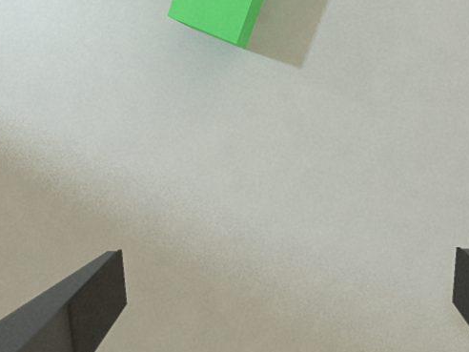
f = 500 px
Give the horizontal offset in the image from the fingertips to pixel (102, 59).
left: 10 cm
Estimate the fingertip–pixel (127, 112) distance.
19 cm
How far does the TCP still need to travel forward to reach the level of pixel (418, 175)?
15 cm
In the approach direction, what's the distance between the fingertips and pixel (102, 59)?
16 cm
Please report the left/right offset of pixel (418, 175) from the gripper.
right: 8 cm
